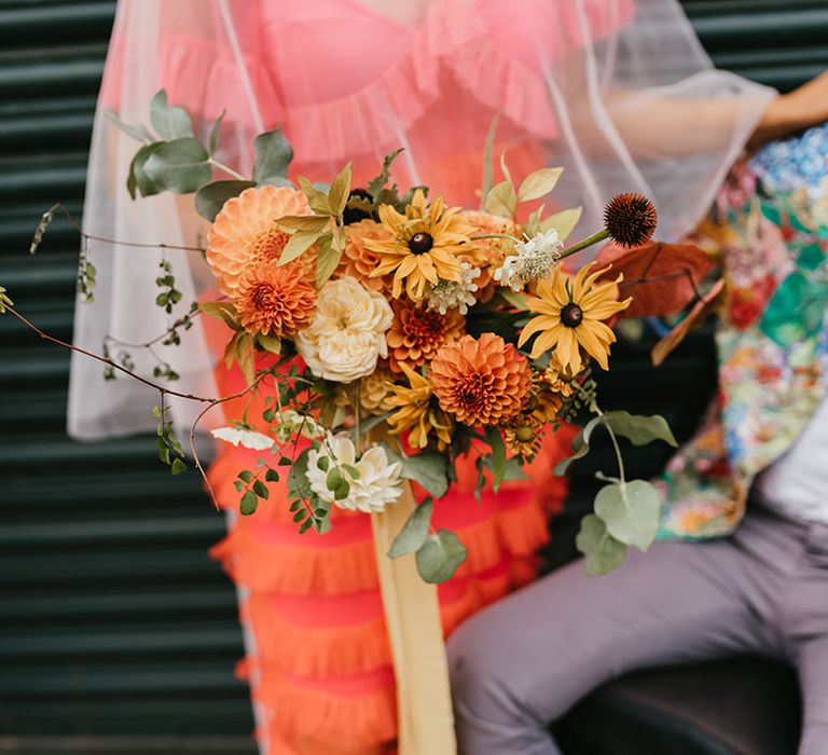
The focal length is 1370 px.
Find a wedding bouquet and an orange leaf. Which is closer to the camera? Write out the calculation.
Wedding bouquet: at (399, 334), depth ≈ 108.1 cm
Orange leaf: at (656, 276), depth ≈ 122.6 cm
Comparison: 108.1 < 122.6
Closer to the camera: wedding bouquet
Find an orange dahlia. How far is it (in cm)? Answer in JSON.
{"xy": [250, 232], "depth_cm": 107.4}
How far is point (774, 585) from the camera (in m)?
1.358
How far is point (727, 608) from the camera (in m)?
1.357
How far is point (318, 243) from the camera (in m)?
1.058
